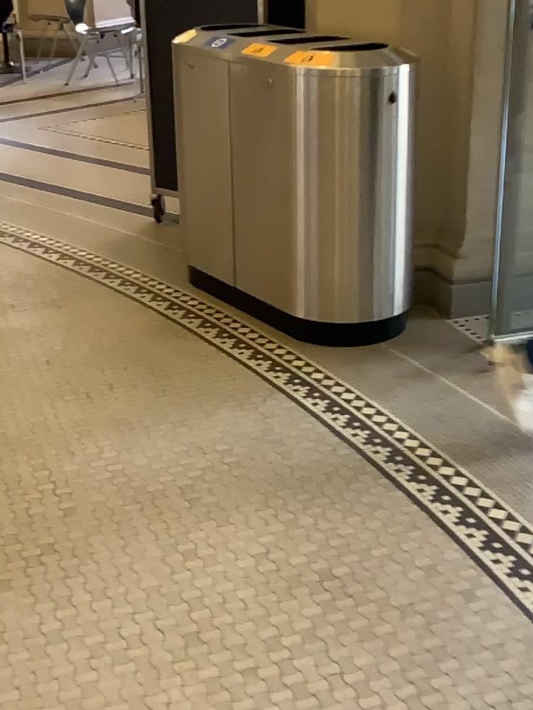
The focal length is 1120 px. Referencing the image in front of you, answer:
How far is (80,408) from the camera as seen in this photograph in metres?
3.55

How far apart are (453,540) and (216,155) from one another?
189 cm

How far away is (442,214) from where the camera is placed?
427 cm

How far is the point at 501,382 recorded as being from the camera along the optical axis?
11.9ft

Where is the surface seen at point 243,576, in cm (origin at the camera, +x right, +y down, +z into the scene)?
(-5, 52, 266)

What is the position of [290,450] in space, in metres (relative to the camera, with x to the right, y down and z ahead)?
(0.07, 0.28, 3.25)

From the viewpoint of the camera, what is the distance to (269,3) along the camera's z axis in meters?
4.70

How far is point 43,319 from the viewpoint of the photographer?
4275mm

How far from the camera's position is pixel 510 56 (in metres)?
3.96

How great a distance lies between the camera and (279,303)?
4044 mm

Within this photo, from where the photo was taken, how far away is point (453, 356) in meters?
3.89

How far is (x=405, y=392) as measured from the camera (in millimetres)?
3599

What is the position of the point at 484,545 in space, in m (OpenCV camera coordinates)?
(0.54, 0.47, 2.76)

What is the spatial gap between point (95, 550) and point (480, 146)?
2145 mm
